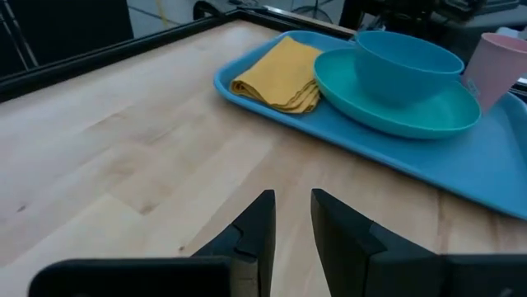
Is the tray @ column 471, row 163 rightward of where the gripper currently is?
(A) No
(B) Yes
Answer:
B
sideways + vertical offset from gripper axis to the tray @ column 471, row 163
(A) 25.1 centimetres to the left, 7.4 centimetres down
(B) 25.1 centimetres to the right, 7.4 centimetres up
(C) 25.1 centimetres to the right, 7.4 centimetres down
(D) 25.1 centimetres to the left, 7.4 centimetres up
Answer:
C
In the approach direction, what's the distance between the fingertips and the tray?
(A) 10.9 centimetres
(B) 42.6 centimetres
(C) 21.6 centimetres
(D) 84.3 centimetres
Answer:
C
